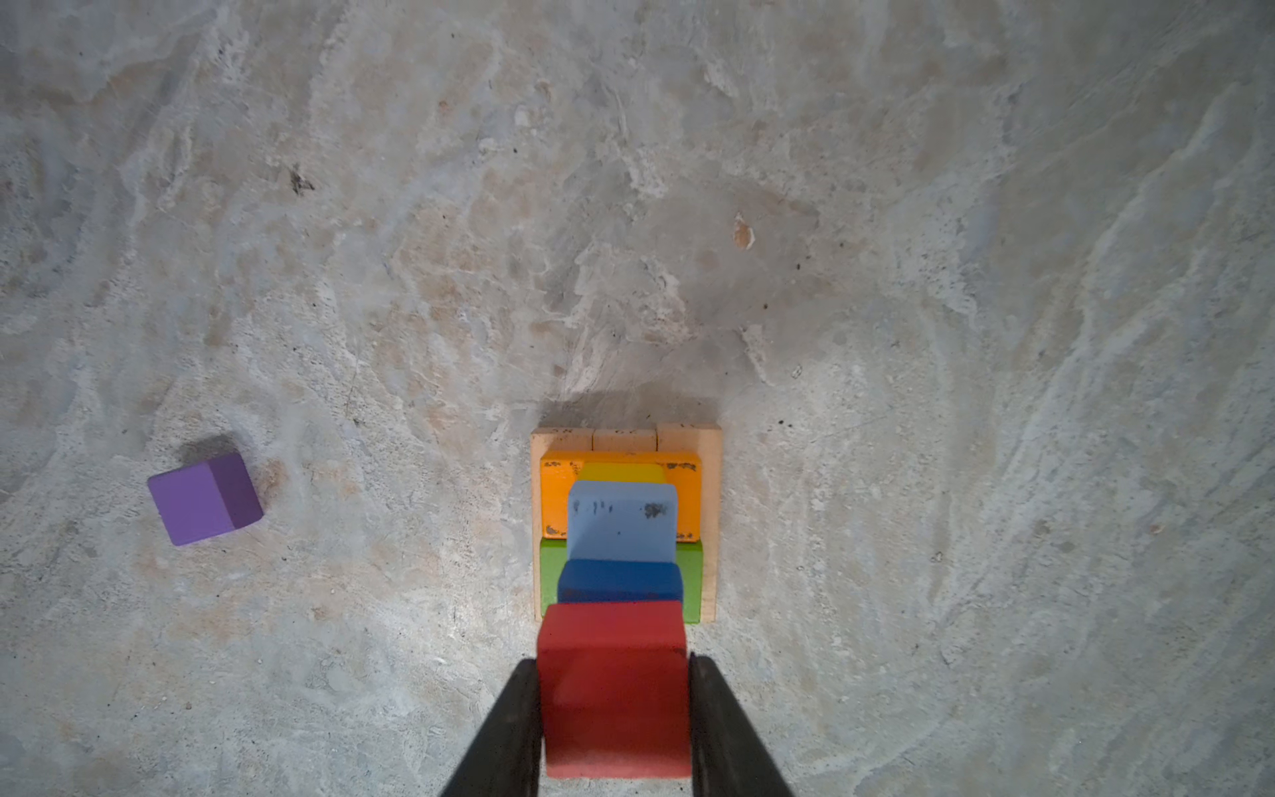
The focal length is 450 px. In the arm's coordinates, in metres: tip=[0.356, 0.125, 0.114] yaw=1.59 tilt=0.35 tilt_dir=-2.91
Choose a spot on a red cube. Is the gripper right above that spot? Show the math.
Red cube: at (608, 649)
Where the gripper would land: (609, 686)
Gap right in the picture ≈ -0.001 m
Gap up in the picture ≈ 0.010 m
Picture right, in the arm's axes = (cos(yaw), sin(yaw)) = (cos(1.59), sin(1.59)) = (-0.019, 1.000)
Picture up, in the arm's axes = (-sin(yaw), cos(yaw)) = (-1.000, -0.019)
Move = gap right × picture right + gap up × picture up = -0.001 × (-0.019, 1.000) + 0.010 × (-1.000, -0.019) = (-0.010, -0.001) m
New position = tip + move = (0.356, 0.125) + (-0.010, -0.001) = (0.346, 0.124) m
Length of the move = √((-0.010)² + (-0.001)²) = 0.010 m
Lined up (within 0.02 m)? 0.010 < 0.02, so yes
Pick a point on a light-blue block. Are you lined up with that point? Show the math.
Light-blue block: at (621, 516)
Where the gripper would land: (609, 686)
Gap right in the picture ≈ 0.000 m
Gap up in the picture ≈ 0.026 m
Picture right, in the arm's axes = (cos(yaw), sin(yaw)) = (cos(1.59), sin(1.59)) = (-0.019, 1.000)
Picture up, in the arm's axes = (-sin(yaw), cos(yaw)) = (-1.000, -0.019)
Move = gap right × picture right + gap up × picture up = 0.000 × (-0.019, 1.000) + 0.026 × (-1.000, -0.019) = (-0.026, 0.000) m
New position = tip + move = (0.356, 0.125) + (-0.026, 0.000) = (0.330, 0.125) m
Length of the move = √((-0.026)² + 0.000²) = 0.026 m
Lined up (within 0.02 m)? 0.026 ≥ 0.02, so no
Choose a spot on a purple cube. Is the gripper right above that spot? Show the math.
Purple cube: at (206, 496)
Where the gripper would land: (609, 686)
Gap right in the picture ≈ -0.174 m
Gap up in the picture ≈ 0.014 m
Picture right, in the arm's axes = (cos(yaw), sin(yaw)) = (cos(1.59), sin(1.59)) = (-0.019, 1.000)
Picture up, in the arm's axes = (-sin(yaw), cos(yaw)) = (-1.000, -0.019)
Move = gap right × picture right + gap up × picture up = -0.174 × (-0.019, 1.000) + 0.014 × (-1.000, -0.019) = (-0.011, -0.174) m
New position = tip + move = (0.356, 0.125) + (-0.011, -0.174) = (0.345, -0.049) m
Length of the move = √((-0.011)² + (-0.174)²) = 0.174 m
Lined up (within 0.02 m)? 0.174 ≥ 0.02, so no
